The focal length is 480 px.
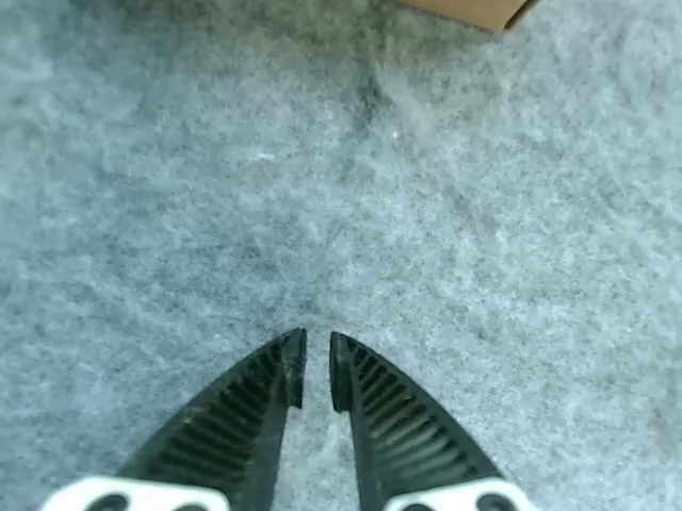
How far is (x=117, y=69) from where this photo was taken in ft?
0.418

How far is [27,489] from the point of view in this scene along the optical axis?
0.115 metres

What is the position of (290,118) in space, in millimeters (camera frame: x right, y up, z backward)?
(-18, 38, -133)

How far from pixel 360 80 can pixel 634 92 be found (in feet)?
0.283

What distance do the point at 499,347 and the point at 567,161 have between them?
0.195 feet

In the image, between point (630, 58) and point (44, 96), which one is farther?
point (630, 58)

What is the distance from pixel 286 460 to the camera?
125 millimetres

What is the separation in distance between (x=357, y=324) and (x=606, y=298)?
0.247ft

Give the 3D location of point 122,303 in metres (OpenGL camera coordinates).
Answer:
(-0.059, -0.012, -0.122)

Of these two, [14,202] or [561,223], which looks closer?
[14,202]

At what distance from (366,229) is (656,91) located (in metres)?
0.103

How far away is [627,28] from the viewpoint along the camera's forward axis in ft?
0.496

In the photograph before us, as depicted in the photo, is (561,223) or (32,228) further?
(561,223)

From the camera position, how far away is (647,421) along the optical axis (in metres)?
0.142

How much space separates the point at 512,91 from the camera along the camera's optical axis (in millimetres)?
143

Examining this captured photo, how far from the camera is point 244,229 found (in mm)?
129

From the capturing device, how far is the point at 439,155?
0.138m

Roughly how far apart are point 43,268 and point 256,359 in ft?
0.200

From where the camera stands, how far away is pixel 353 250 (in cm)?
13.2

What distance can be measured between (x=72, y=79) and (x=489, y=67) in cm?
11.5

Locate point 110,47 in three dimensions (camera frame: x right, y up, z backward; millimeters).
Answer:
(-65, 55, -128)
